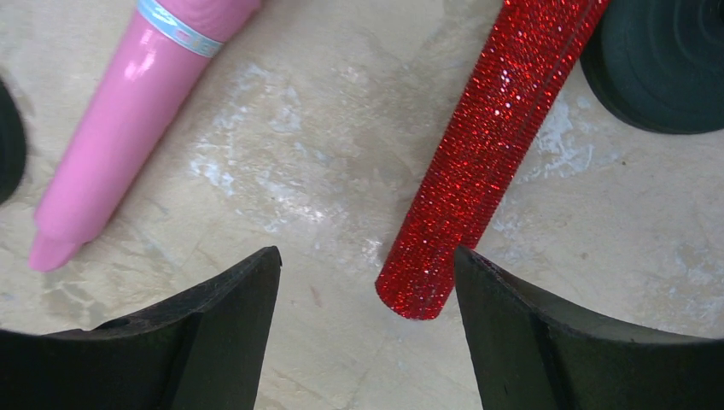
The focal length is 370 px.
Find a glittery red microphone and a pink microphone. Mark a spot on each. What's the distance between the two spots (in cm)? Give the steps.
Glittery red microphone: at (541, 32), depth ≈ 14.6 cm
Pink microphone: at (179, 30), depth ≈ 15.6 cm
Difference in the image plane ≈ 14.9 cm
Depth difference = 15.6 − 14.6 = 1.0 cm
Total distance = √(difference in the image plane² + depth difference²) = √(14.9² + 1.0²) = 14.9 cm
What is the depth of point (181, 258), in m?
0.231
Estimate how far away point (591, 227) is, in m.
0.208
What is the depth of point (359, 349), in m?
0.243
